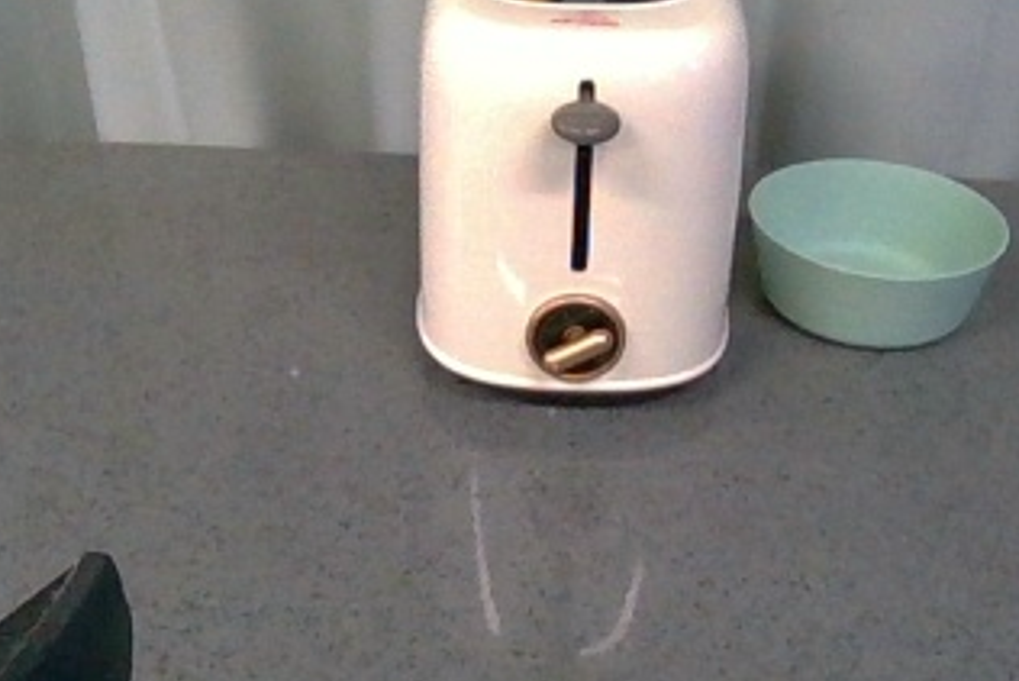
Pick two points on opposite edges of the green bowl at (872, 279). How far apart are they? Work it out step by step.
True size ≈ 11.7 cm
Edges: (759, 253), (1001, 253)
Size in the image = 1001 - 759 = 242 px
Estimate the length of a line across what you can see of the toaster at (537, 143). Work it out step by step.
True size ≈ 12.1 cm
Edges: (420, 142), (739, 147)
Size in the image = sqrt((739 - 420)^2 + (147 - 142)^2) = 319 px
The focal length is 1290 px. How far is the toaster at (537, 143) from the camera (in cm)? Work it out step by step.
Distance from the camera = focal length * true size / size in the image = 1290 * 12.1 / 319 = 48.9 cm
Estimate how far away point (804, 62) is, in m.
0.732
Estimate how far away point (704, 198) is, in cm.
49.2
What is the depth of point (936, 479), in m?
0.511
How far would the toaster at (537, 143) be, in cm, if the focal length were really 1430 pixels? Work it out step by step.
Distance from the camera = focal length * true size / size in the image = 1430 * 12.1 / 319 = 54.2 cm
